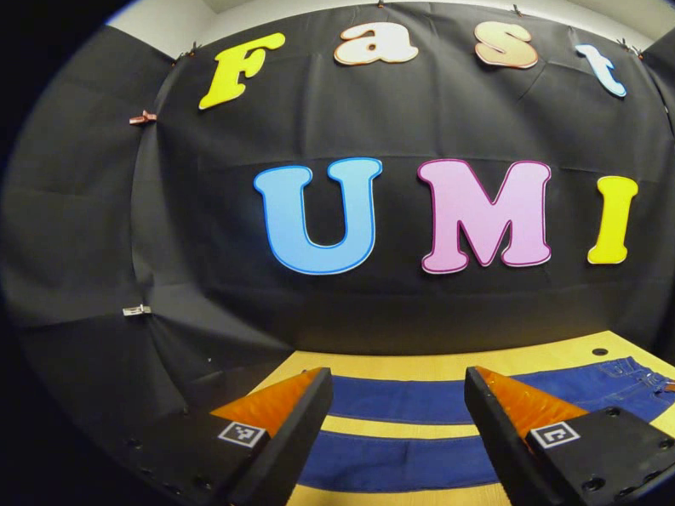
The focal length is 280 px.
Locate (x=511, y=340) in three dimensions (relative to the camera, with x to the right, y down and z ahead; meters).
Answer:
(0.484, 0.298, 0.630)

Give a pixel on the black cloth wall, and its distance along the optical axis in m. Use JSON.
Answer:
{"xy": [453, 327], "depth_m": 0.643}

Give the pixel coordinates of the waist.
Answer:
(636, 378)

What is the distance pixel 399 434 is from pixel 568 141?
34.73 inches

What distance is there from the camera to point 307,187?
60.2cm

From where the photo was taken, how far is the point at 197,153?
2.110 feet

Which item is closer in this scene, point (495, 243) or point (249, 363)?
point (495, 243)

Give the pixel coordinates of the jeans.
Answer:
(402,463)

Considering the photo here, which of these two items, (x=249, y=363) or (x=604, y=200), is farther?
(x=249, y=363)

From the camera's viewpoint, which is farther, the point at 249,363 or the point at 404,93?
the point at 249,363

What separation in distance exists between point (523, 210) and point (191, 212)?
88.2cm

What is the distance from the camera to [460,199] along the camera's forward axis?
0.557 meters

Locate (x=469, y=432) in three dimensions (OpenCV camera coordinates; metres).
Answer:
(0.222, 0.398, 0.368)

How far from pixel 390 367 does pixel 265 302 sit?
40.6 cm

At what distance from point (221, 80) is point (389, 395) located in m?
1.058

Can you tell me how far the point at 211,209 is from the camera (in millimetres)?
676

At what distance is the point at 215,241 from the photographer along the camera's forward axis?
0.699m

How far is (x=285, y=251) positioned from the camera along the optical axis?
65.3cm

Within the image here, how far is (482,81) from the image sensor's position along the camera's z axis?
483 mm

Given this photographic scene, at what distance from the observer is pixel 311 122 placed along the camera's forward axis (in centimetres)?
56.4
